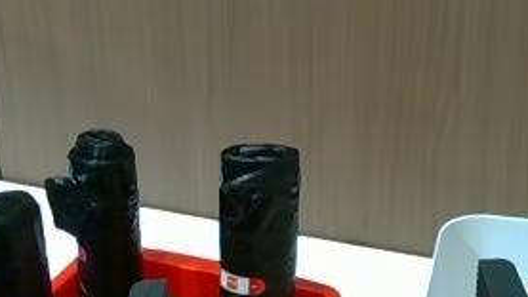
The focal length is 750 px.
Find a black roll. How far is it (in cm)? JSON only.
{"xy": [258, 198], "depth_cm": 41.4}
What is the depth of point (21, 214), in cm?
36.2
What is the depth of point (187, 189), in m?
0.685
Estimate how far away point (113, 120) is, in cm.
68.7
